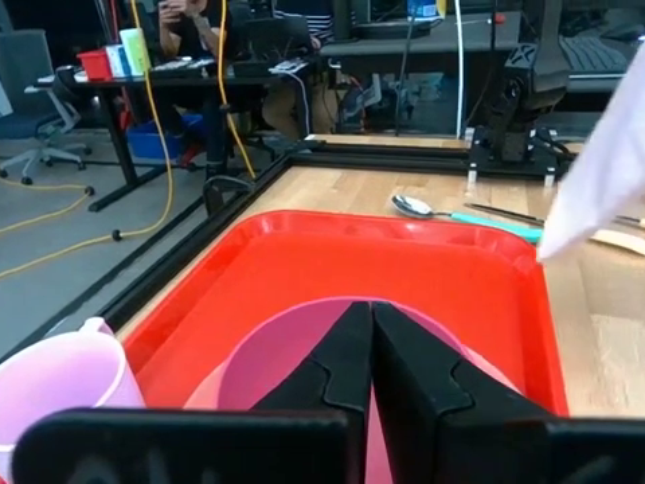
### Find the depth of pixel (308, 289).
0.46 m.

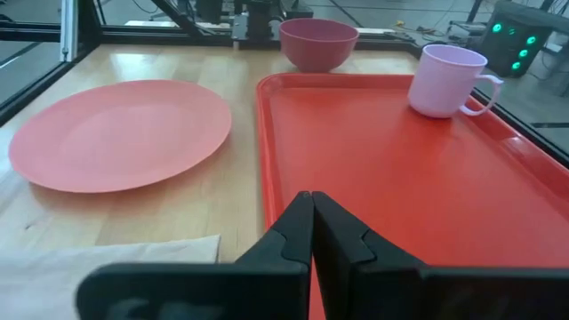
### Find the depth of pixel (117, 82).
0.49 m.

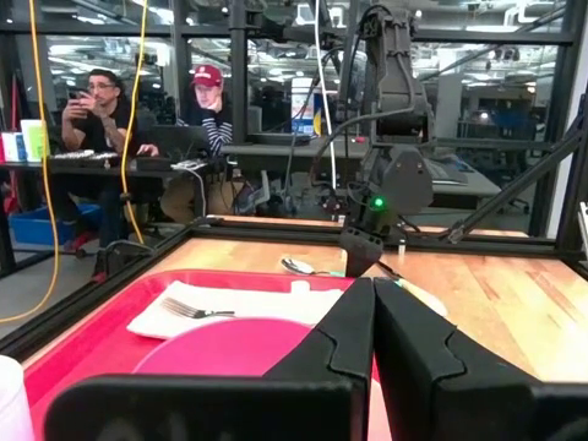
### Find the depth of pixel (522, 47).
3.23 m.

